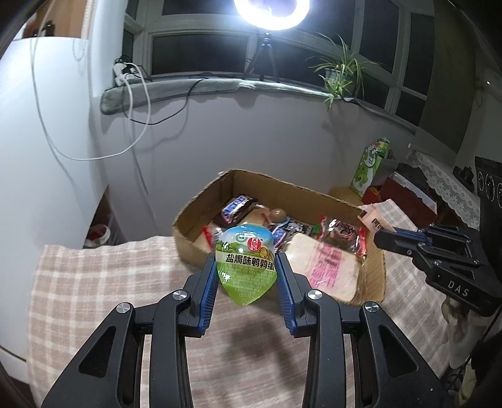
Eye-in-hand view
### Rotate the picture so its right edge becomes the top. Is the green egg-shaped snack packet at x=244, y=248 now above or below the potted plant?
Below.

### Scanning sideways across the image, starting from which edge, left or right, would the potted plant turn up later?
Left.

